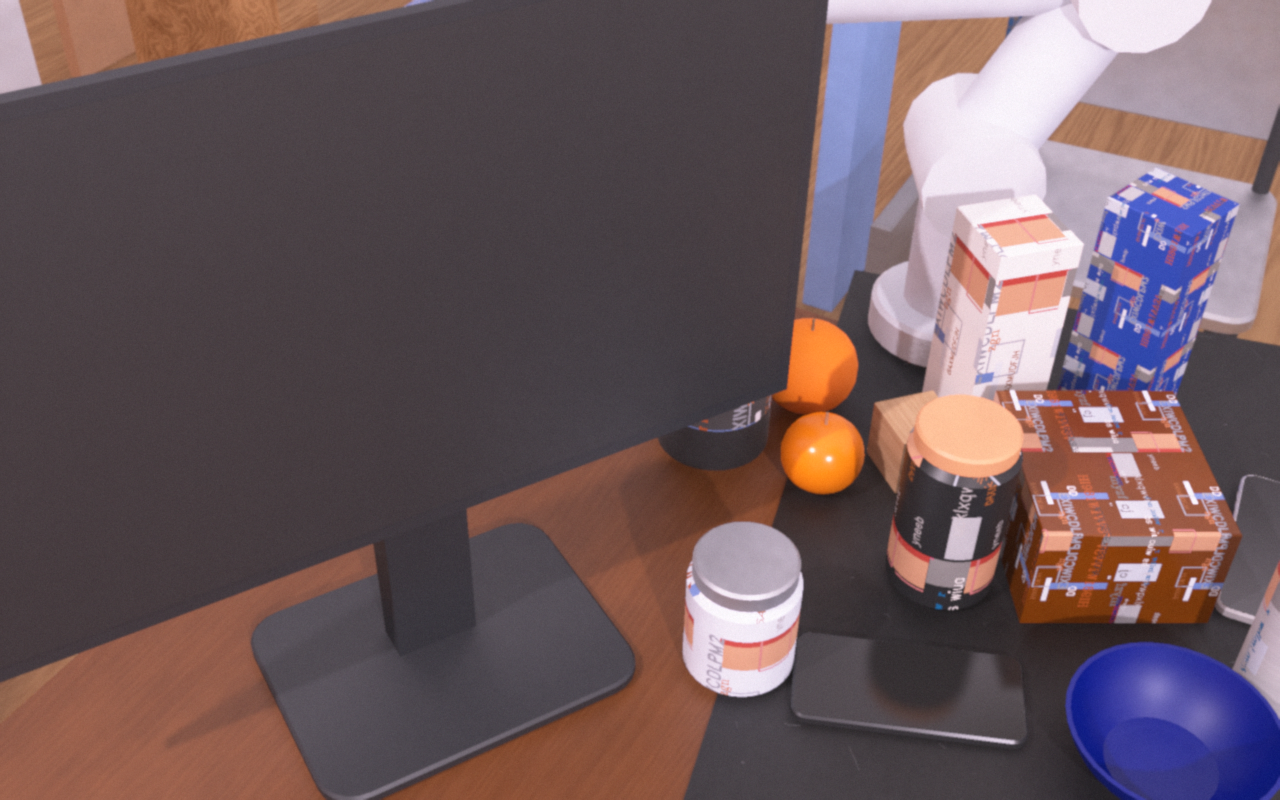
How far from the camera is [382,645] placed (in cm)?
94.9

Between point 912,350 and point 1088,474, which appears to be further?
point 912,350

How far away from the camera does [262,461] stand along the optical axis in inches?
30.57

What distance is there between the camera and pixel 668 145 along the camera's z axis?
79.7 cm

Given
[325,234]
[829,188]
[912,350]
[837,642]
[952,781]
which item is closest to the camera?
[325,234]

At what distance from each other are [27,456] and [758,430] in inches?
21.90

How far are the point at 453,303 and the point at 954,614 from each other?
1.415 feet

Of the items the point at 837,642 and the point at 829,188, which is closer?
the point at 837,642

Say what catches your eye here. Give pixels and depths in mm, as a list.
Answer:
- bowl (1173, 726): 914 mm

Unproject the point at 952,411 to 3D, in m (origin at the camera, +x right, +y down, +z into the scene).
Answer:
(0.205, 0.008, 0.941)

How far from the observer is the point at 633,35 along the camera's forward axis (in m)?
0.742

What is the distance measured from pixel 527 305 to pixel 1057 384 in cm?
56.0

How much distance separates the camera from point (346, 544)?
0.845 m

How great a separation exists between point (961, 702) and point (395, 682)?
365 mm

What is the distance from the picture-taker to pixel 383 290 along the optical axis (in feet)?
2.470

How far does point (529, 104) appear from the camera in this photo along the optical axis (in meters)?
0.734

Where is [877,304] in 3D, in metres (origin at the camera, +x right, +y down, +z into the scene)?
(0.202, -0.081, 1.216)

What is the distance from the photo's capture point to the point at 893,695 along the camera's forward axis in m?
0.925
